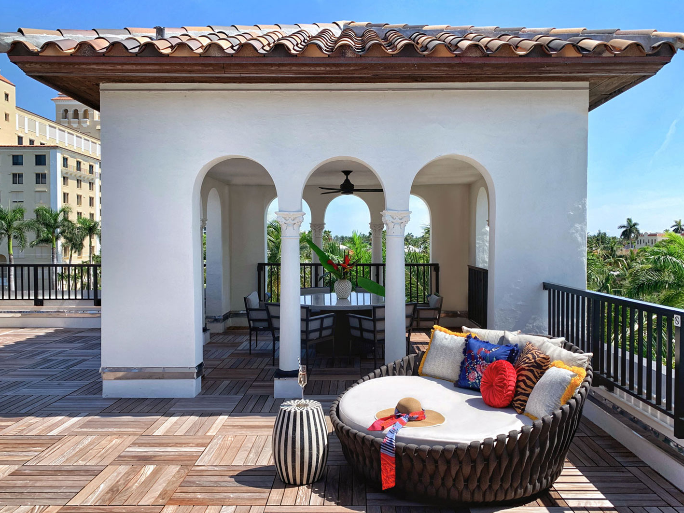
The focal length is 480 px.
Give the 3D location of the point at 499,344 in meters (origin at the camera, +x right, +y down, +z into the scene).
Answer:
(1.25, 0.70, 3.80)

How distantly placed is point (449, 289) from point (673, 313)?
612 cm

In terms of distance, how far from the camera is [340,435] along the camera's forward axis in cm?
311

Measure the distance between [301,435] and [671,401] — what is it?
7.96 feet

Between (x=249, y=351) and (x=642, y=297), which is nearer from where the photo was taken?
(x=249, y=351)

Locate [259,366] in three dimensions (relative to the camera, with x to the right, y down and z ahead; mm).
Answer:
(-1053, 1405, 6090)

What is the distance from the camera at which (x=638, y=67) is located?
415 cm

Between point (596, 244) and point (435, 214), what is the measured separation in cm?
3483

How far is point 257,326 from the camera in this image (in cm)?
657

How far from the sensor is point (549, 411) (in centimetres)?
299

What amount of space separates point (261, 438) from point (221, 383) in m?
1.63

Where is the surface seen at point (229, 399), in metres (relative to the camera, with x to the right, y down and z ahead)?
(-1.15, 1.45, 4.82)

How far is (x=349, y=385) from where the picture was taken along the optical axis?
5.31m

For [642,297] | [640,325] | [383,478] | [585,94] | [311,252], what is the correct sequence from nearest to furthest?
[383,478] → [640,325] → [585,94] → [642,297] → [311,252]

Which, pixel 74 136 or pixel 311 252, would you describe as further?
pixel 74 136

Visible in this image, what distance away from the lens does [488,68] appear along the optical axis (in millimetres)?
4256

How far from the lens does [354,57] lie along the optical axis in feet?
13.6

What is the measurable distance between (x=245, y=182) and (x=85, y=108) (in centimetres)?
6281

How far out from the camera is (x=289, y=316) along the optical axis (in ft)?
15.9

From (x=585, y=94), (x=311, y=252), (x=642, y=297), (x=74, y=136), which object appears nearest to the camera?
(x=585, y=94)

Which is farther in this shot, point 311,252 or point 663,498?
point 311,252

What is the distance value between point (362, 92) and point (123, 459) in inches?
151

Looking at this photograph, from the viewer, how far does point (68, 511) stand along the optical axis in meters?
2.84
